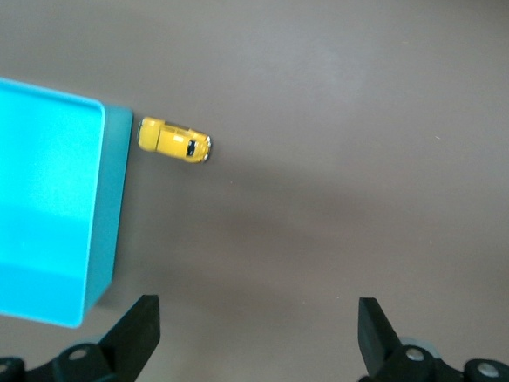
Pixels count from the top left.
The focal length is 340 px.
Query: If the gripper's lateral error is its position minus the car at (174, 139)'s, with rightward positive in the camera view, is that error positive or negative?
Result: Positive.
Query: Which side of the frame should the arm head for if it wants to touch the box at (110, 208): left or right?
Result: Left.
